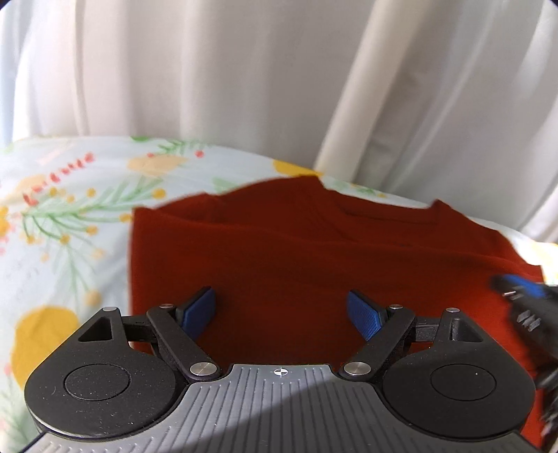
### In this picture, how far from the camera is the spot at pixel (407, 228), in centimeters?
26.3 centimeters

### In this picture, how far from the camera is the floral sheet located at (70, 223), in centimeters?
19.3 centimeters

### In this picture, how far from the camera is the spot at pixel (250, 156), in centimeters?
32.3 centimeters

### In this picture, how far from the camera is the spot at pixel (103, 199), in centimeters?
22.3 centimeters

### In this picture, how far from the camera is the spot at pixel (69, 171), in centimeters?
24.4 centimeters

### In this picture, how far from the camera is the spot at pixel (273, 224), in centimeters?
22.8 centimeters

